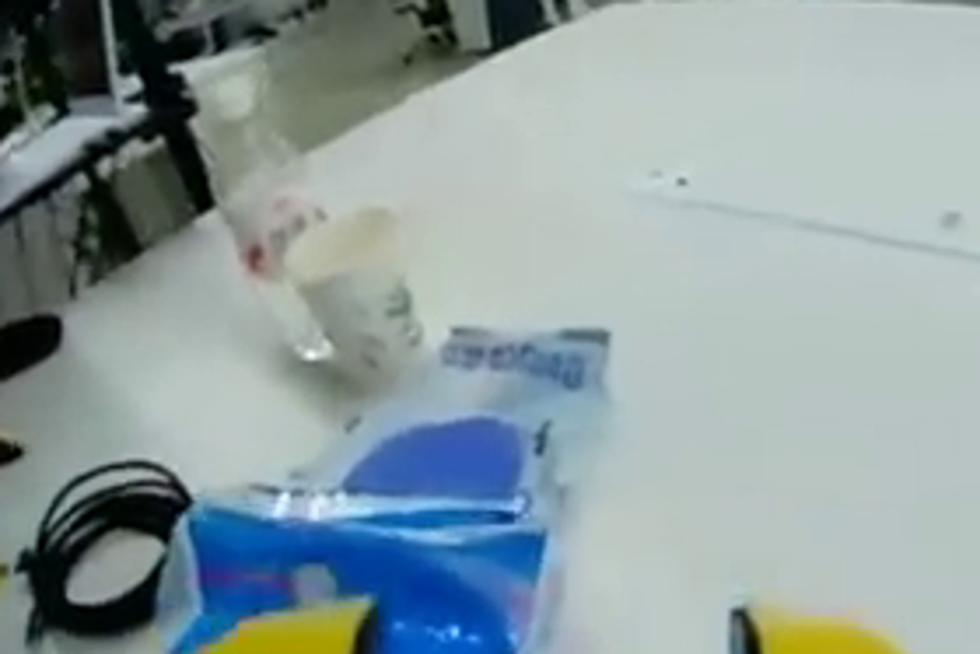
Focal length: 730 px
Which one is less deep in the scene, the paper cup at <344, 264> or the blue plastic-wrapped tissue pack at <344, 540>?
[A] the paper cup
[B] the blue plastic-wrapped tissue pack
[B] the blue plastic-wrapped tissue pack
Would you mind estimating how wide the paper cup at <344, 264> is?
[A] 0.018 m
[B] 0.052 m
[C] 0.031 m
[B] 0.052 m
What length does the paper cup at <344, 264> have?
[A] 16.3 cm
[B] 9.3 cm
[B] 9.3 cm
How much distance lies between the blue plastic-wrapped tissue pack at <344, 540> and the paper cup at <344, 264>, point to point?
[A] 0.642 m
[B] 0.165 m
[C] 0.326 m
[B] 0.165 m
